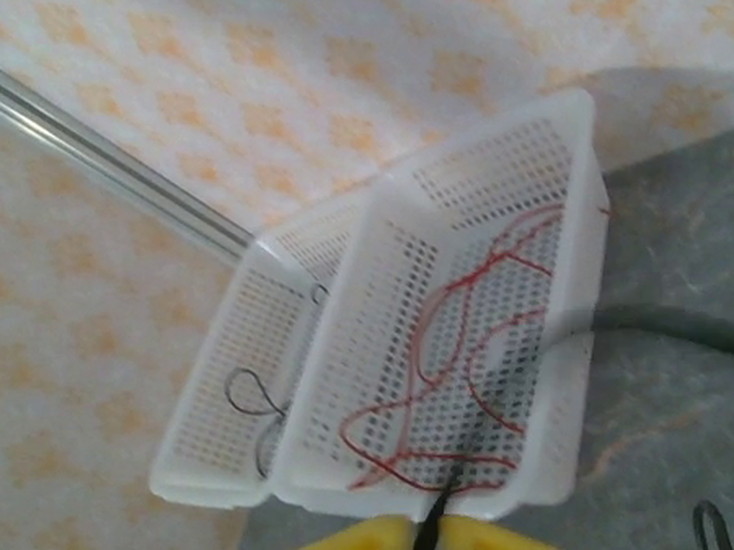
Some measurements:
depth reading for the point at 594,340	48.9 cm
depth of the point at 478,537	8.0 cm
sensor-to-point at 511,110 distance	55.8 cm
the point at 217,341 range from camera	79.7 cm
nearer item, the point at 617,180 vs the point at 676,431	the point at 676,431
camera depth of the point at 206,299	84.8 cm
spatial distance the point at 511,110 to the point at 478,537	52.3 cm
